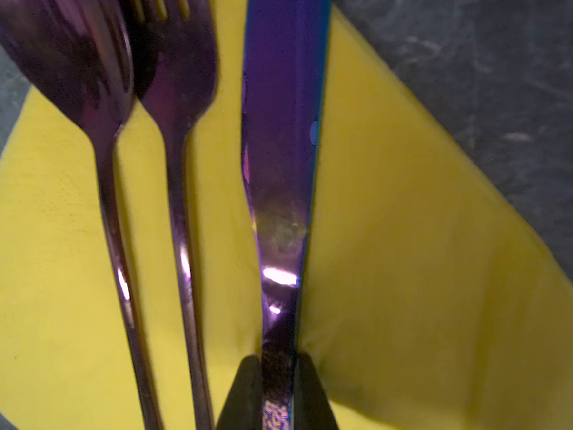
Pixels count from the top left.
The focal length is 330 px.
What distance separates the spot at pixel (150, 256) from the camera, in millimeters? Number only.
99
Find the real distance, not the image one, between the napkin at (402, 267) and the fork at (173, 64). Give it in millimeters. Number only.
70
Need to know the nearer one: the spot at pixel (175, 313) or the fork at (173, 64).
fork at (173, 64)
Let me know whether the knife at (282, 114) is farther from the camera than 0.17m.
no
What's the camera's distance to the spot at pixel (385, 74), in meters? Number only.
0.07
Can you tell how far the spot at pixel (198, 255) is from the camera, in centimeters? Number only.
9
